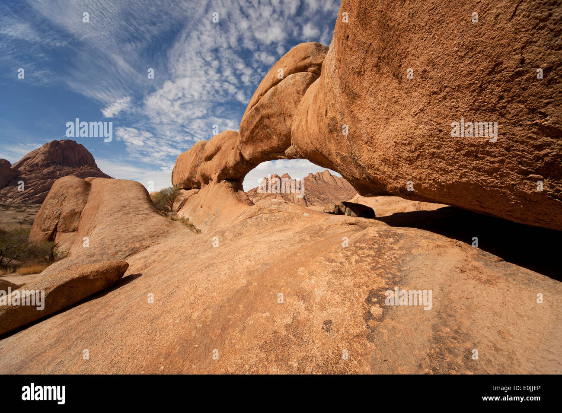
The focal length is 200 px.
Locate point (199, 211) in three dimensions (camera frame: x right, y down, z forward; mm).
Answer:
(-6676, 407, 16172)

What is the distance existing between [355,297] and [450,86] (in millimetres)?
2895

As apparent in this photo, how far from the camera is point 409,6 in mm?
2559

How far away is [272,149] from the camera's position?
11.1 metres

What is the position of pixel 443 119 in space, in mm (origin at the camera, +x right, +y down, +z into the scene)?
(2130, -1148, 2590)

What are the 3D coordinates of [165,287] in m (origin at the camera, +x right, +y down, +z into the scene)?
(-2.29, 1.61, 3.91)

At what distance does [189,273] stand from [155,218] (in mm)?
8343

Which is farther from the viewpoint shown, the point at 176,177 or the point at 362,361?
the point at 176,177

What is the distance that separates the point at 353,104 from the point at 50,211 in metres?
17.7

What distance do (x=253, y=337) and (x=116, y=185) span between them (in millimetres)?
15400

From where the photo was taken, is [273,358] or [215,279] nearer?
[273,358]

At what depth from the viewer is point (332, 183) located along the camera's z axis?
63750mm

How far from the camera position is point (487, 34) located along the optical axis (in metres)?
1.93

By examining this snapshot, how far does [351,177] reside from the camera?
5711 millimetres

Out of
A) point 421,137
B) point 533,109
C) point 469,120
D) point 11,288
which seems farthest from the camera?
point 11,288

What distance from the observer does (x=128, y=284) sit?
4.86 meters

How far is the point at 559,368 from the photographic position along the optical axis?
66.5 inches

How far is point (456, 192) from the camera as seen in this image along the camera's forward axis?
3031 millimetres

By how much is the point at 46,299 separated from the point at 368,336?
612cm

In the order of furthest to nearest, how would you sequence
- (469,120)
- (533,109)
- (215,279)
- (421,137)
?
(215,279)
(421,137)
(469,120)
(533,109)

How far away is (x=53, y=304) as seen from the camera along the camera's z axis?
414 centimetres

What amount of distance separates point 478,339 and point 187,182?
23.3 meters
